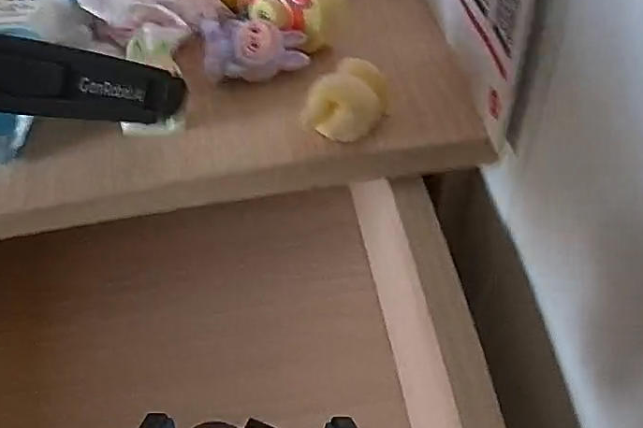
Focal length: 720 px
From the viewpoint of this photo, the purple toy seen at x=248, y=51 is 0.309 m away.
